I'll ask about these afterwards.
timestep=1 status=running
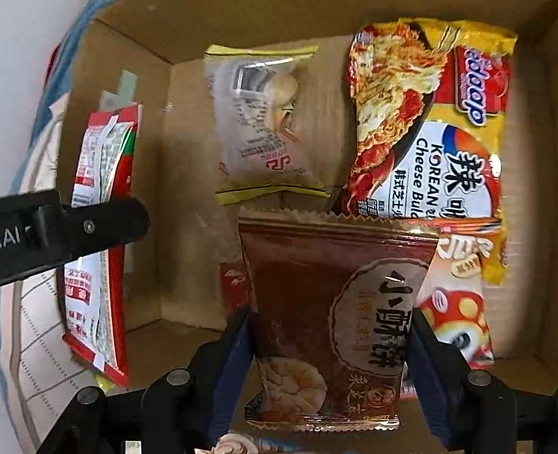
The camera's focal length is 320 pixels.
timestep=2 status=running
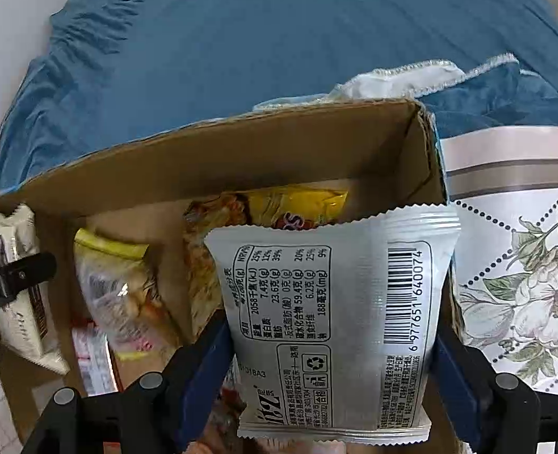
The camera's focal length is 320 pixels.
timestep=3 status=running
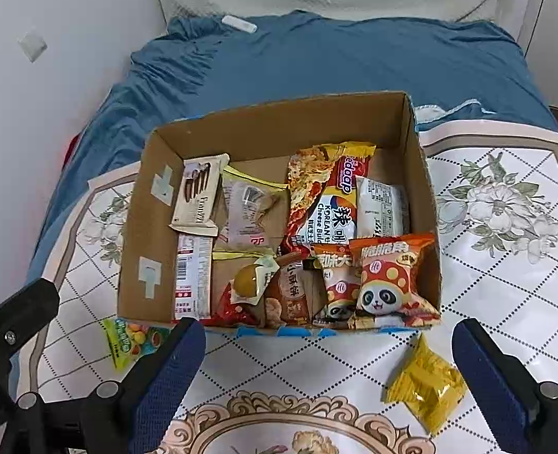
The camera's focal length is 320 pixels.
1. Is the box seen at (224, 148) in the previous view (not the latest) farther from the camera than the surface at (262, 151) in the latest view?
no
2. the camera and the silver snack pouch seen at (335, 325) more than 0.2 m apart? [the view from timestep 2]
no
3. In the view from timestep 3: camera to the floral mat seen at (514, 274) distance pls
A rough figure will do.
0.31 m
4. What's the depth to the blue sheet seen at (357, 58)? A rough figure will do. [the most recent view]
0.98 m
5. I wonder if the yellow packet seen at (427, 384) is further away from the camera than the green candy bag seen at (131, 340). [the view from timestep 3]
no
